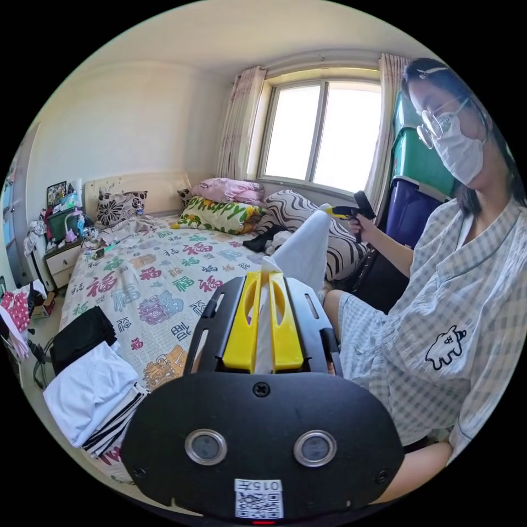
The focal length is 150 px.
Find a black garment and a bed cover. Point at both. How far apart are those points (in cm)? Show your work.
Black garment: at (257, 244), depth ≈ 119.4 cm
Bed cover: at (154, 286), depth ≈ 64.5 cm
Difference across the image ≈ 55.9 cm
Depth difference = 119.4 - 64.5 = 54.9 cm
Total distance = sqrt(difference across the image^2 + depth difference^2) = sqrt(55.9^2 + 54.9^2) = 78.4 cm
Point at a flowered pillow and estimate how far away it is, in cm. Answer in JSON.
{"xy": [200, 213], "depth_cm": 154.0}
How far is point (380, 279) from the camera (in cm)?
70.1
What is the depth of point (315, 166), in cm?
148.8
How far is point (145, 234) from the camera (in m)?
1.201
